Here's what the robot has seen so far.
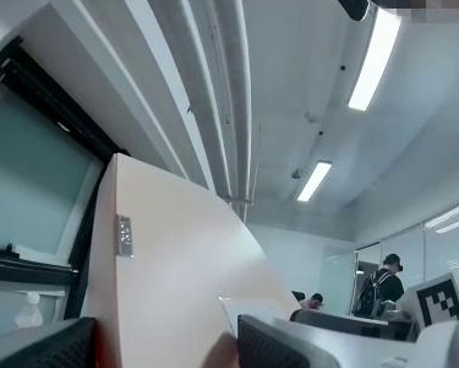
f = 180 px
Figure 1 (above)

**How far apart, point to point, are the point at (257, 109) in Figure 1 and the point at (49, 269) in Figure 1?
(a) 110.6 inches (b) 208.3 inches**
(a)

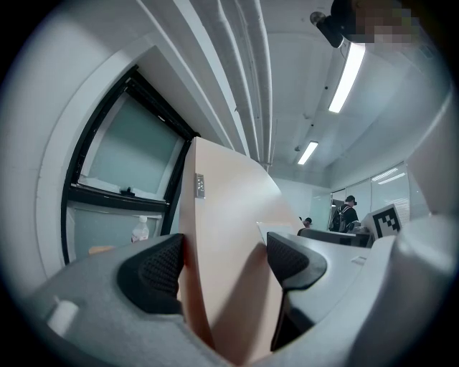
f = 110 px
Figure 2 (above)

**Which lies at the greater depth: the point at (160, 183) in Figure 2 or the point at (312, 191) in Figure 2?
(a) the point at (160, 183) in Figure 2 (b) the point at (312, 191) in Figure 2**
(b)

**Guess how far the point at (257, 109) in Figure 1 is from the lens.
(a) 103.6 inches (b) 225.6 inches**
(a)

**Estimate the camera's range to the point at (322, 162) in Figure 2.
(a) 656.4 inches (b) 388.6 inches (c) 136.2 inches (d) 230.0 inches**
(c)

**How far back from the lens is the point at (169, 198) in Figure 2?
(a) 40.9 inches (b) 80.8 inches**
(a)

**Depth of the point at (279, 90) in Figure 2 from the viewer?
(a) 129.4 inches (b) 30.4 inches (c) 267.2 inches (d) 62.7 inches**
(d)

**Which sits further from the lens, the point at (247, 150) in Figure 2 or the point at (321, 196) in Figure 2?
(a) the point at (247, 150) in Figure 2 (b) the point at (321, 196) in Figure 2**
(b)

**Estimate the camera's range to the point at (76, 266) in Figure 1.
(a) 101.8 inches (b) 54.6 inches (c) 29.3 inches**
(c)

